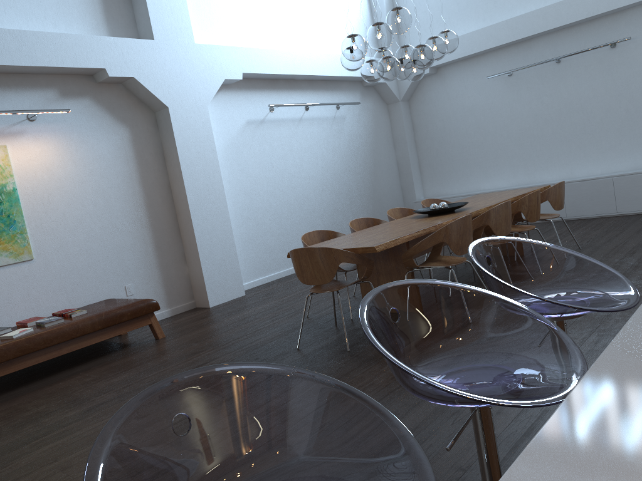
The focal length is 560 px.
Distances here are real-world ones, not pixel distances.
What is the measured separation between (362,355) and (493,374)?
2.82m

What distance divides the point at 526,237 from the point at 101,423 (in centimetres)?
424

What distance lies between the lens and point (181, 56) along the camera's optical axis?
275 inches

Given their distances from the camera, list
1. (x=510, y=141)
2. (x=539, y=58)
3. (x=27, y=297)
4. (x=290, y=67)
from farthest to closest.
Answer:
1. (x=510, y=141)
2. (x=539, y=58)
3. (x=290, y=67)
4. (x=27, y=297)

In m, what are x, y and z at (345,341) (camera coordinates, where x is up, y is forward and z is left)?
(-0.82, 4.55, -0.20)

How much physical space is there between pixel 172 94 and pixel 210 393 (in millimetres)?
6397

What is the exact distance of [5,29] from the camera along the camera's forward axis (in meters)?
5.48

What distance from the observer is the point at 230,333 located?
18.1ft

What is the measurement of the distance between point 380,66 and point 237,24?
11.8 ft

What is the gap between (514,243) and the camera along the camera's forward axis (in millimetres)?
2007

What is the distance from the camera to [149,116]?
6.94m

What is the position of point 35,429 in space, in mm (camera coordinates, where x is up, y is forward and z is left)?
(-1299, 3807, 1956)

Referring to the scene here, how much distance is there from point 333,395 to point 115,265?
19.5 ft

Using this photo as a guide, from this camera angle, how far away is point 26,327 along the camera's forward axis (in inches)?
209

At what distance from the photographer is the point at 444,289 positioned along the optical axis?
1529 millimetres

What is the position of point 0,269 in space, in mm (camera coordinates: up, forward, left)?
(-292, 5574, 3215)

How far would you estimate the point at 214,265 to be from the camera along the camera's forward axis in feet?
23.5

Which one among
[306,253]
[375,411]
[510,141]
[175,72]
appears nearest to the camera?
[375,411]

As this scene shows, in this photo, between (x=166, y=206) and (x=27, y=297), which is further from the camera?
(x=166, y=206)

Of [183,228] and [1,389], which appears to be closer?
[1,389]

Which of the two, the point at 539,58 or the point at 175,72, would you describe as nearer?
the point at 175,72

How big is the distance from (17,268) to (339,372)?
378 cm

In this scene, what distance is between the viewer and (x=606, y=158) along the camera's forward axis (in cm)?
875
